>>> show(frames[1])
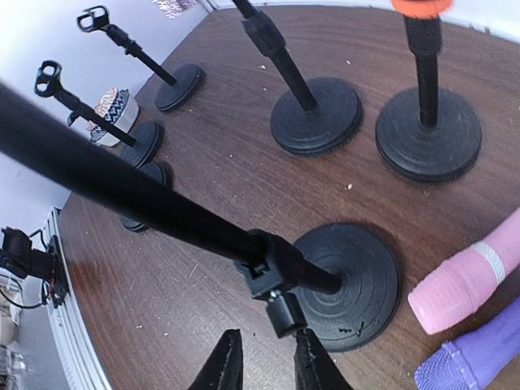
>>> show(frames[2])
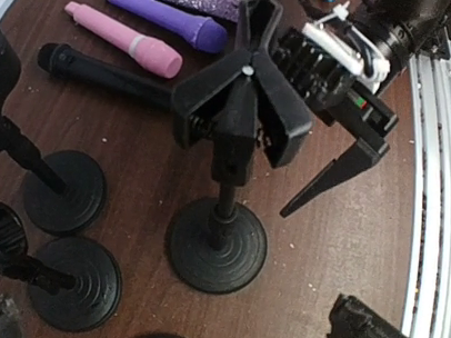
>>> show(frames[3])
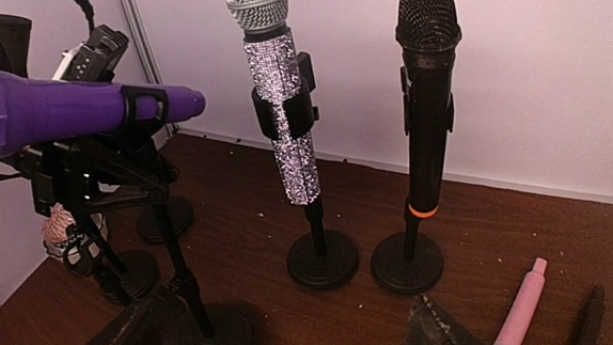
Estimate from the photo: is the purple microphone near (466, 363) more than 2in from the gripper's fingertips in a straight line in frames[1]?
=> Yes.
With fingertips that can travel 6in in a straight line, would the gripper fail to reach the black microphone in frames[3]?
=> Yes.
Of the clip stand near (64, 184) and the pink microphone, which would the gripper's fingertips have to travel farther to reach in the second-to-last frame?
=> The pink microphone.
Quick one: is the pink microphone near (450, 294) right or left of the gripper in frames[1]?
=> Right.
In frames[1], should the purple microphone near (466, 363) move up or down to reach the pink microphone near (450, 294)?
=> Up.
